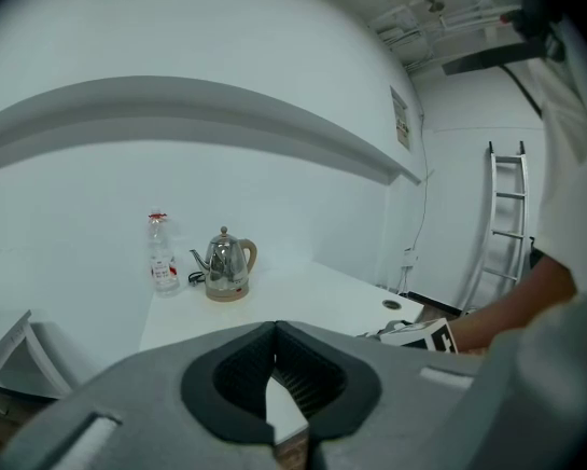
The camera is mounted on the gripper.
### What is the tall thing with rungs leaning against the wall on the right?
It is a ladder.

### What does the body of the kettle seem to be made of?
Shiny metal

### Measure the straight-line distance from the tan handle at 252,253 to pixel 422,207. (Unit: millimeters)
1650 mm

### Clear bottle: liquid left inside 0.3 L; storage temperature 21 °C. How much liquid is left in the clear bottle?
The clear bottle has 0.3 L of liquid left inside.

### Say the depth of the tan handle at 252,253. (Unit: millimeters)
616 mm

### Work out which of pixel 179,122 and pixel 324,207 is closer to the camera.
pixel 179,122

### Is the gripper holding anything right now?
No, the gripper doesn't appear to be holding anything.

